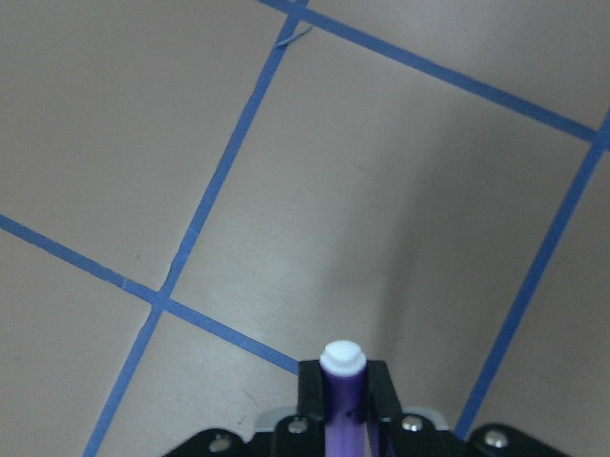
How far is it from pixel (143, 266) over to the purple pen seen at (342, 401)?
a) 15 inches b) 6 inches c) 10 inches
c) 10 inches
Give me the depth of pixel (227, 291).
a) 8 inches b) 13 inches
b) 13 inches
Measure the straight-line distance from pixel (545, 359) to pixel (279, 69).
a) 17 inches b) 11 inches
b) 11 inches
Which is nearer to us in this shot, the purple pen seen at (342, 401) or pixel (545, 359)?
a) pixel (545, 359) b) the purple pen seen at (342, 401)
b) the purple pen seen at (342, 401)
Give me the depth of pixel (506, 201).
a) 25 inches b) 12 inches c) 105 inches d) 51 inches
b) 12 inches
